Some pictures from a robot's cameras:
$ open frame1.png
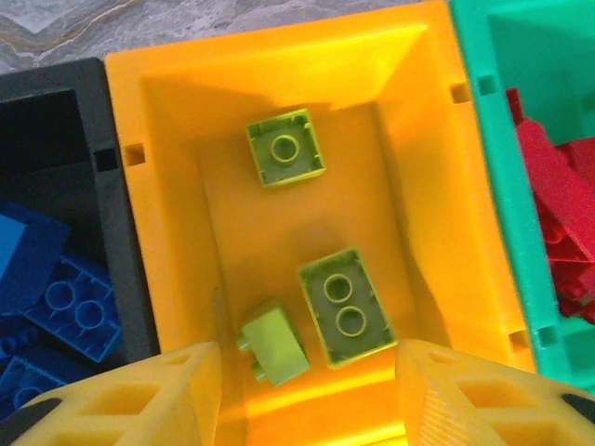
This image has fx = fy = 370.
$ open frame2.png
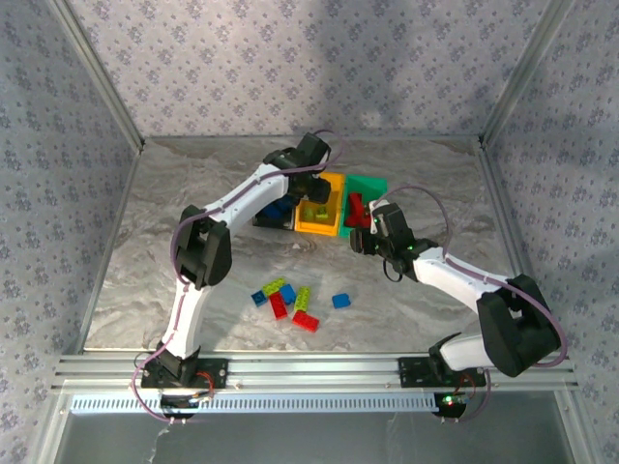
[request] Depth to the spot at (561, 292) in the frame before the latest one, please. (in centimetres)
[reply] 18 cm
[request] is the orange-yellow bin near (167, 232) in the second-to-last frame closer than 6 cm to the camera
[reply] No
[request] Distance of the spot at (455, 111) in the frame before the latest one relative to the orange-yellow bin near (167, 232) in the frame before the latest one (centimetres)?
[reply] 11 cm
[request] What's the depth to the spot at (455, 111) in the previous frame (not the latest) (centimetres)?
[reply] 13 cm
